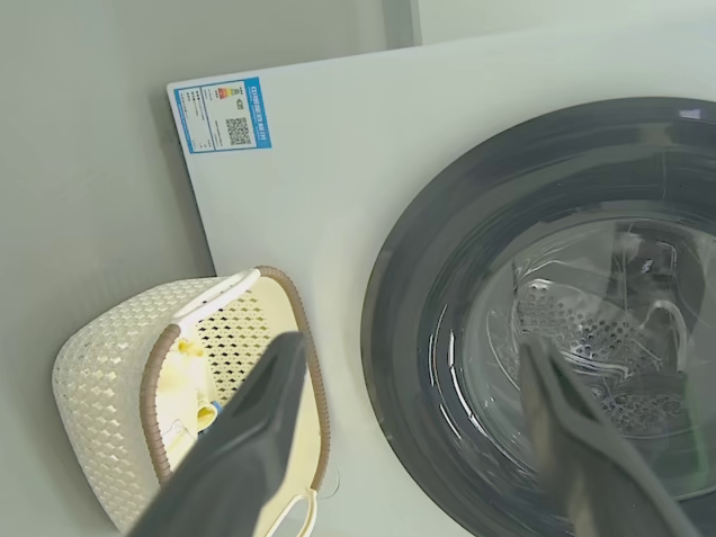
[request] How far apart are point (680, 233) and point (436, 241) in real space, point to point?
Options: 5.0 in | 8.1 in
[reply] 8.1 in
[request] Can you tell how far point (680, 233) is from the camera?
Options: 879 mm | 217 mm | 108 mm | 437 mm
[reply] 437 mm
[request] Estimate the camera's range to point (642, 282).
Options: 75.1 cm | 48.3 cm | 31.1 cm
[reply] 48.3 cm
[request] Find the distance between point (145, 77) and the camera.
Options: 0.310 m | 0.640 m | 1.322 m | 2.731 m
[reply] 0.640 m
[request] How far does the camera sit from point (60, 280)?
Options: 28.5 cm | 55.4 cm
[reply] 55.4 cm
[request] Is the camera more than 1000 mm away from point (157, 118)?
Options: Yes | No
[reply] No
